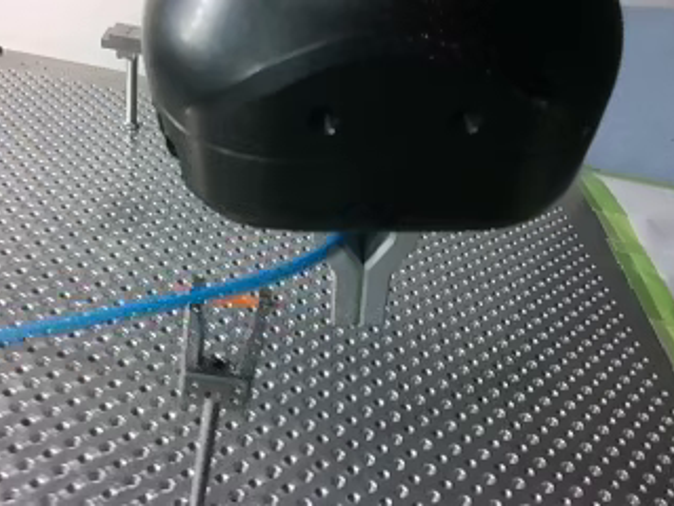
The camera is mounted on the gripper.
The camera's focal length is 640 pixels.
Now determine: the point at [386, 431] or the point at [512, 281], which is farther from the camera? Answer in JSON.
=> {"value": "point at [512, 281]"}
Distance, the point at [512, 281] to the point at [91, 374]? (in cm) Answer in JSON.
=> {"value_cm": 39.7}
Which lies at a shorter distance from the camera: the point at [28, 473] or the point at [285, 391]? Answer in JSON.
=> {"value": "point at [28, 473]"}
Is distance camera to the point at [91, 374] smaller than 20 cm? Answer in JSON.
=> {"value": false}
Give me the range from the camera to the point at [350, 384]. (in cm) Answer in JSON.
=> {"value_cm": 46.4}
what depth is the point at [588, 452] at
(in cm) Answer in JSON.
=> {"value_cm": 46.2}
